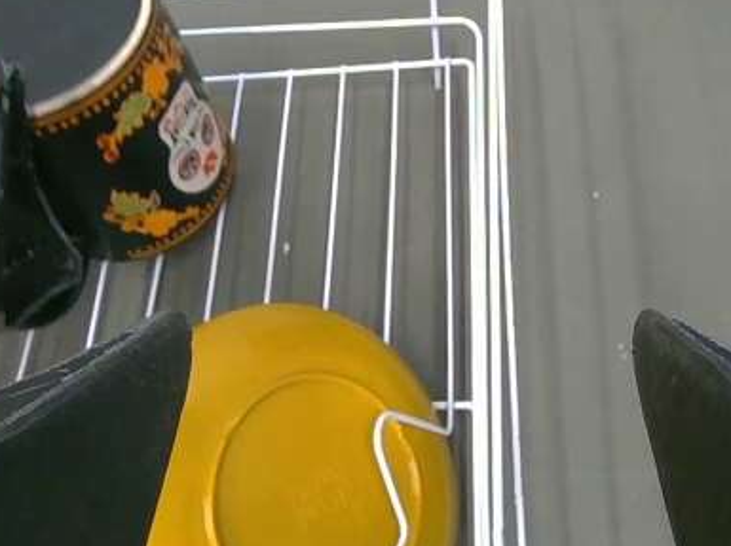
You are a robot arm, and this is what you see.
Is the yellow plate at (274,531) too far for the gripper's fingertips, given they can travel 6 cm at most? Write 1 for yes and 0 for no.
1
Which direction in the image, down or up, should the mug at (131,145) be moved toward the yellow plate at (274,531)?
down
If the goal is to move the gripper away from the mug at (131,145), is the correct sideways direction left or right?
right
